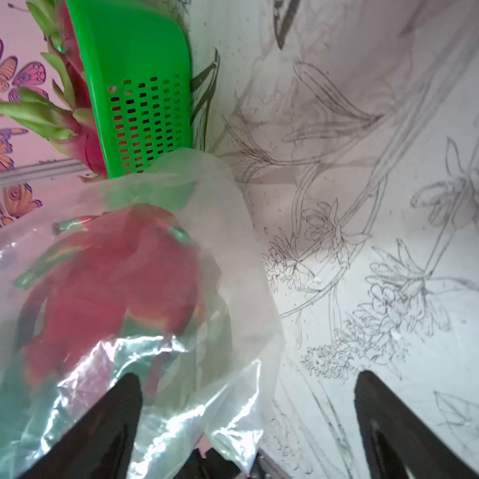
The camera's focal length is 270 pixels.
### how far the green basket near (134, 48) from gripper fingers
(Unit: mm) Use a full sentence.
Measured from the fingertips, the green basket is 244 mm away.

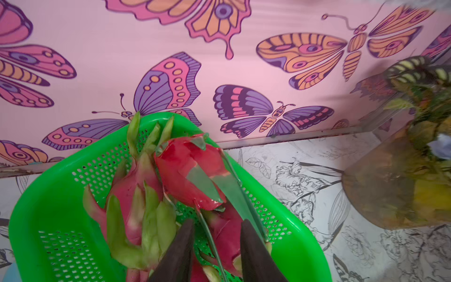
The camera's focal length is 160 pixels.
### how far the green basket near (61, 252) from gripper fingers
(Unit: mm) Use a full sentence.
Measured from the fingertips, the green basket is 245 mm away.

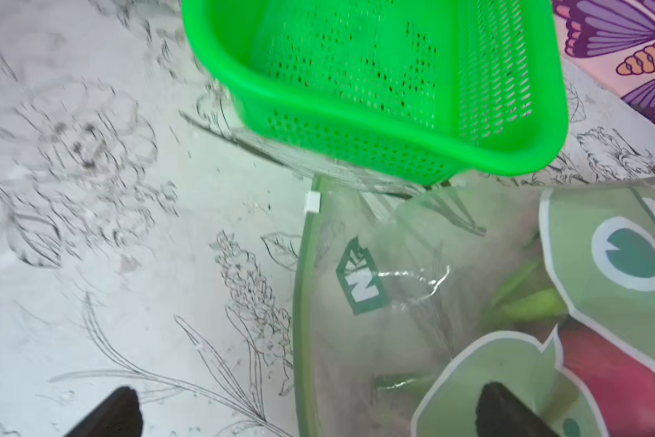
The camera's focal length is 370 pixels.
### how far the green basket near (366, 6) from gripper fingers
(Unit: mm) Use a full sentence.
Measured from the fingertips, the green basket is 390 mm away.

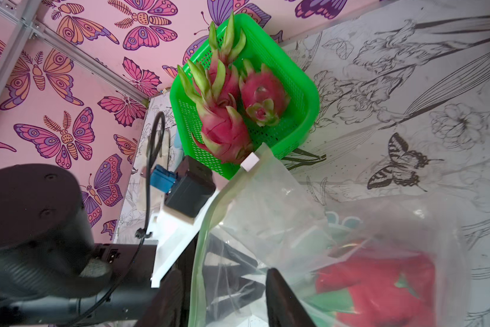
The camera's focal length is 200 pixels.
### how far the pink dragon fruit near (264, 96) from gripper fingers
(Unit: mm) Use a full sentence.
Measured from the fingertips, the pink dragon fruit near (264, 96) is 331 mm away.

